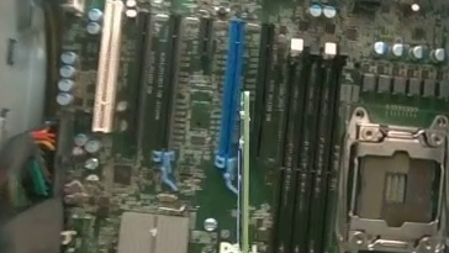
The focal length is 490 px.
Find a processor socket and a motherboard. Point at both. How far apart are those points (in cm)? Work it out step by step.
Processor socket: at (396, 172), depth ≈ 32.3 cm
Motherboard: at (352, 67), depth ≈ 32.8 cm
Difference across the image ≈ 7.6 cm
Depth difference = 32.8 - 32.3 = 0.5 cm
Distance = √(difference across the image² + depth difference²) = √(7.6² + 0.5²) = 7.6 cm
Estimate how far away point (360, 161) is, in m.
0.322
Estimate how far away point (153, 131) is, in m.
0.323
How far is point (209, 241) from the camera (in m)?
0.322
